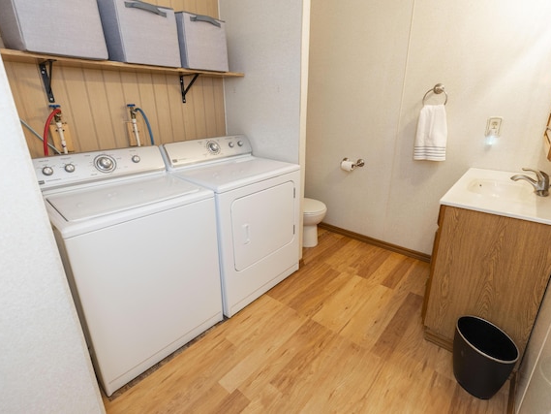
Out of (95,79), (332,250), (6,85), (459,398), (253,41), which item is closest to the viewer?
(6,85)

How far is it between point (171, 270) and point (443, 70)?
2210 mm

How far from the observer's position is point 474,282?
1438 millimetres

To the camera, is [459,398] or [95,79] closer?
[459,398]

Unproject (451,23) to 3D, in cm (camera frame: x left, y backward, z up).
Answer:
(-119, -192, 123)

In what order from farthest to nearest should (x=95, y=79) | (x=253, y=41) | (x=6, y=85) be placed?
(x=253, y=41) > (x=95, y=79) > (x=6, y=85)

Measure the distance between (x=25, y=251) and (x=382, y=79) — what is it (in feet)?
7.98

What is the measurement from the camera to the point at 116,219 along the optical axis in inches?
48.3

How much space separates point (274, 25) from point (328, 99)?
924 mm

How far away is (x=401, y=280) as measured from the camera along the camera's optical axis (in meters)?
2.24

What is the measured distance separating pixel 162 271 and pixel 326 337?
102 cm

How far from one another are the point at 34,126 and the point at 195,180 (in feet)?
2.83

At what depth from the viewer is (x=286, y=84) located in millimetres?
1982

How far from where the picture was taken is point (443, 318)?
1585 millimetres

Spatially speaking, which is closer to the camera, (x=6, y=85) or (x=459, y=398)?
(x=6, y=85)

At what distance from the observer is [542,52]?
167 centimetres

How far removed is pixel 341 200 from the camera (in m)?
2.88

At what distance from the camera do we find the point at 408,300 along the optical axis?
203cm

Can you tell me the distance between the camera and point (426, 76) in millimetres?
2095

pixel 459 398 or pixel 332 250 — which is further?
pixel 332 250

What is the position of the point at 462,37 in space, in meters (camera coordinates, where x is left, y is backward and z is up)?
(-1.25, -1.90, 1.13)

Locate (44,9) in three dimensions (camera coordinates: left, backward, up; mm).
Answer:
(971, -1243, 830)

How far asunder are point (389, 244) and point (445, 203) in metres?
1.32
